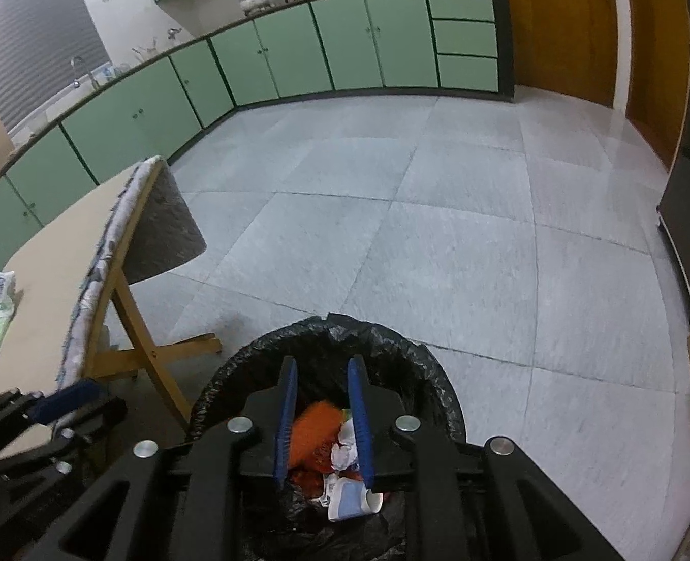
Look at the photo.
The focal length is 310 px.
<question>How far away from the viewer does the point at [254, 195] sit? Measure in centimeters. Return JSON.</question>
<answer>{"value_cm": 127.6}</answer>
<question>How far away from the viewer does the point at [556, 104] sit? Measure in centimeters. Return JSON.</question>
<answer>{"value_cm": 147.3}</answer>
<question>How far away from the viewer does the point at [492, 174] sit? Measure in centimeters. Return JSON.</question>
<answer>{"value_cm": 106.5}</answer>
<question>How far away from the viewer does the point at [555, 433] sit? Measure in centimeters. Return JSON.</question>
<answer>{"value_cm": 49.0}</answer>
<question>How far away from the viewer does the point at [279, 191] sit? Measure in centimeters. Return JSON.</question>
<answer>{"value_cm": 124.8}</answer>
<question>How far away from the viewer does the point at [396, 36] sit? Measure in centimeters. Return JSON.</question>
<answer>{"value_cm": 144.2}</answer>
